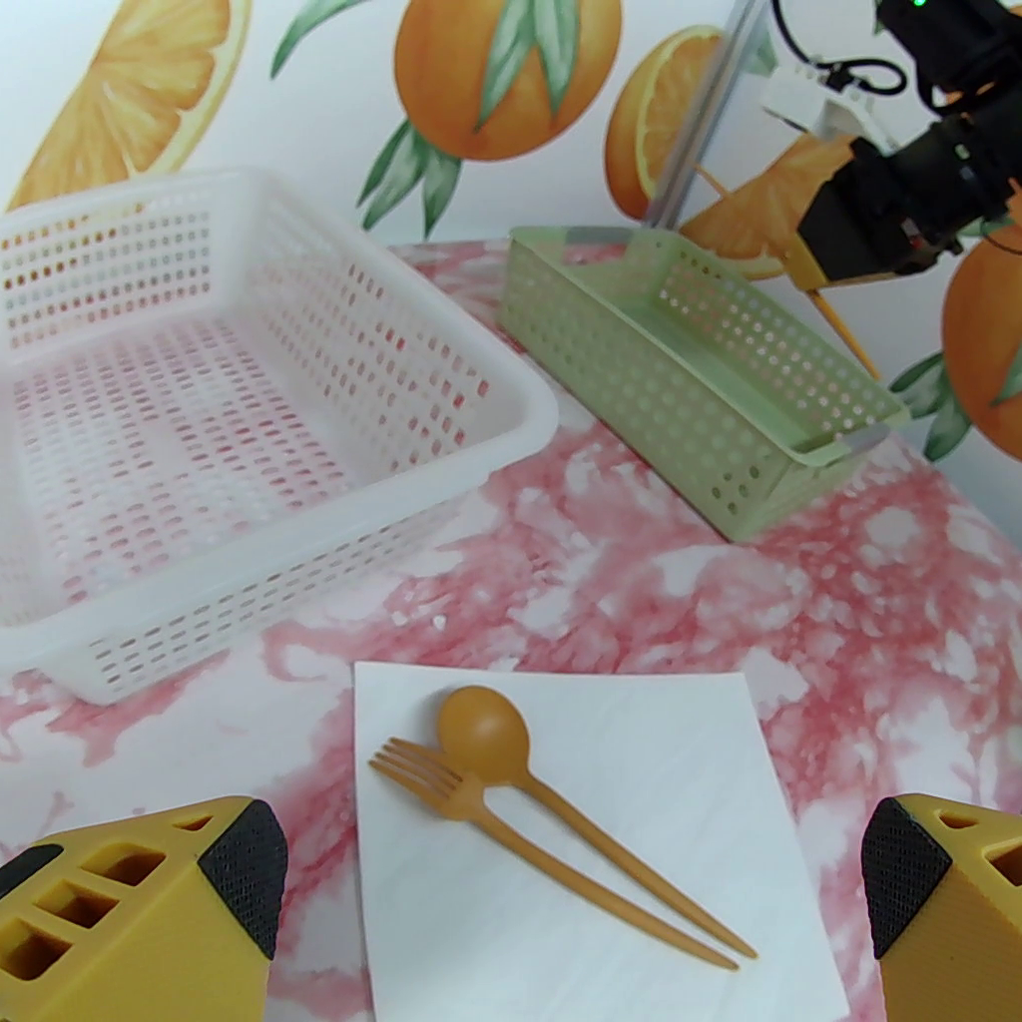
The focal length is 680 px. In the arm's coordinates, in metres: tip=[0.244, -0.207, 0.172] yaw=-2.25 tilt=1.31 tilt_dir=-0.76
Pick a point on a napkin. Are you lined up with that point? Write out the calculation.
Napkin: pixel (667, 759)
Going straight down, the gripper lands at: (413, 966)
Offset right in the image ~ 0.111 m
Offset up in the image ~ 0.105 m
Image right, in the arm's axes = (cos(yaw), sin(yaw)) = (cos(-2.25), sin(-2.25)) = (-0.628, -0.778)
Image up, in the arm's axes = (-sin(yaw), cos(yaw)) = (0.778, -0.628)
Move = offset right * image right + offset up * image up = 0.111 * (-0.628, -0.778) + 0.105 * (0.778, -0.628) = (0.012, -0.152) m
Goal = tip + move = (0.244, -0.207) + (0.012, -0.152) = (0.256, -0.359) m
Length of the move = sqrt(0.012**2 + (-0.152)**2) = 0.152 m
Lined up (within 0.02 m)? 0.152 >= 0.02, so no
